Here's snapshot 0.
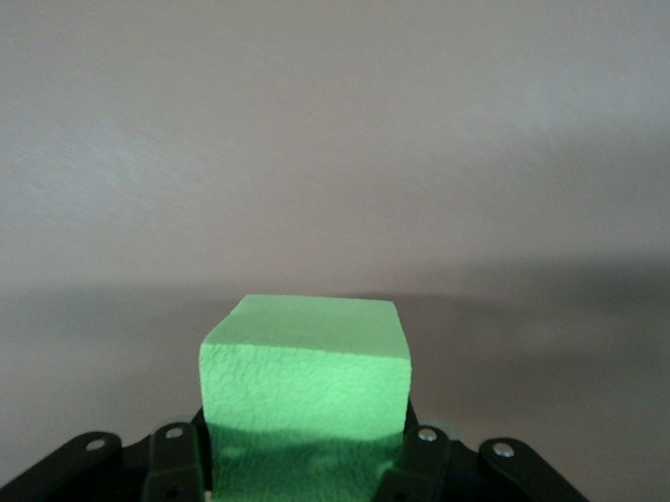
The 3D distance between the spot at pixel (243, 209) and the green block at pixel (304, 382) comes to 134 millimetres.
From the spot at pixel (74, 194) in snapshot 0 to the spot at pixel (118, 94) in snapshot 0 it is 61 millimetres.
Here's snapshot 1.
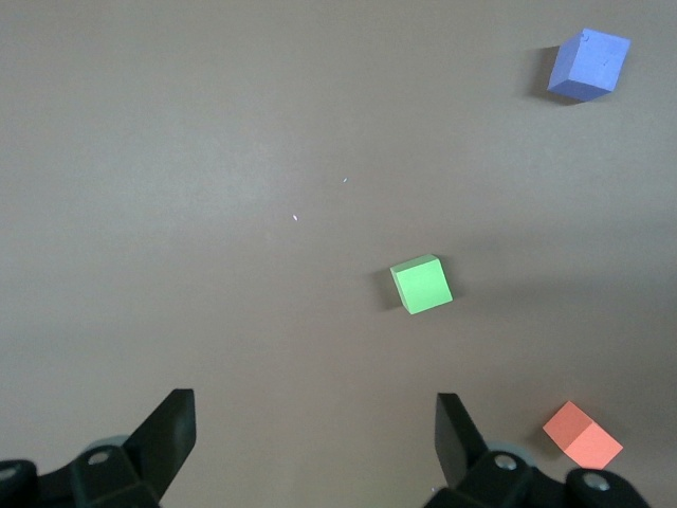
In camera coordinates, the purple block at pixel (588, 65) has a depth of 500 millimetres.
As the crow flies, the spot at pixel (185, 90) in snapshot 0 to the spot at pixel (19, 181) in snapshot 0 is 109 millimetres.
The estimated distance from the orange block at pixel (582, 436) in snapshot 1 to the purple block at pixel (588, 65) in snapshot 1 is 493 millimetres.
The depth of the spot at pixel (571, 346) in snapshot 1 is 613 millimetres.
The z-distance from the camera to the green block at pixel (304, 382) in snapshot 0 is 115 millimetres.
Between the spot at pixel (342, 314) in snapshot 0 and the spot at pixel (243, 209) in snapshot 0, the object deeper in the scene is the spot at pixel (243, 209) in snapshot 0.
